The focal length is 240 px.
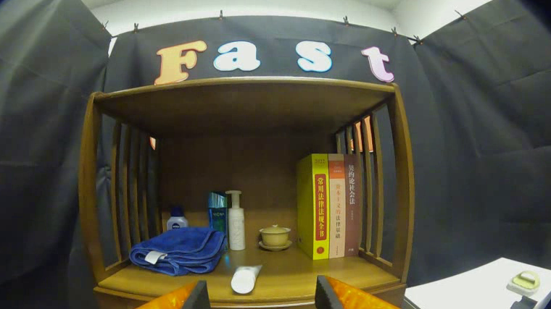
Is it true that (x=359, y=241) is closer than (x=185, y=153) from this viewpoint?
Yes

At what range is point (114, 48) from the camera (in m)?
1.395

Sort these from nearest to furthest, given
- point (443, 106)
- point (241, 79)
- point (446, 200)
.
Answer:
point (241, 79) → point (446, 200) → point (443, 106)

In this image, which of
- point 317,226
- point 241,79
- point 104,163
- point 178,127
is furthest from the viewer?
point 104,163

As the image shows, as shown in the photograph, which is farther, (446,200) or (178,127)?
(446,200)

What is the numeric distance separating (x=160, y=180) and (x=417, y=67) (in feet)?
6.283

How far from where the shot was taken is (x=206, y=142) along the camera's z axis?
2.473 ft

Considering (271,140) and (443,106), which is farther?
(443,106)

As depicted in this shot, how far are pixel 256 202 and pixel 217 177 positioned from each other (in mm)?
154

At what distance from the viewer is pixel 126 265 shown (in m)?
0.408

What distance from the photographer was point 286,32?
5.040ft

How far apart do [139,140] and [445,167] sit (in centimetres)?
161.0

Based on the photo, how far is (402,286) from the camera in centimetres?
32.4

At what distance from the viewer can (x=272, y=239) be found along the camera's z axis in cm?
62.0

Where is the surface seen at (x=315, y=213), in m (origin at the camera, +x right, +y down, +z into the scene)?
(0.097, 0.161, 0.554)

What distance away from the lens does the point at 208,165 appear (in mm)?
736

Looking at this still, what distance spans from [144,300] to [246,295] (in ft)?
0.595

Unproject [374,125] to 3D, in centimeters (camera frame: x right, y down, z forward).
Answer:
(24.0, -8.7, 54.3)

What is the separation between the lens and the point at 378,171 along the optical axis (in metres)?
0.496

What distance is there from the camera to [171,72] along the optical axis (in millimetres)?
1372

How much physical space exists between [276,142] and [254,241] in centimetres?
37.2

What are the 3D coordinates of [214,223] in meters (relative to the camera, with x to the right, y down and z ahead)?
(-0.172, 0.222, 0.625)

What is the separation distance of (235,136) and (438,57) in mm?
1769
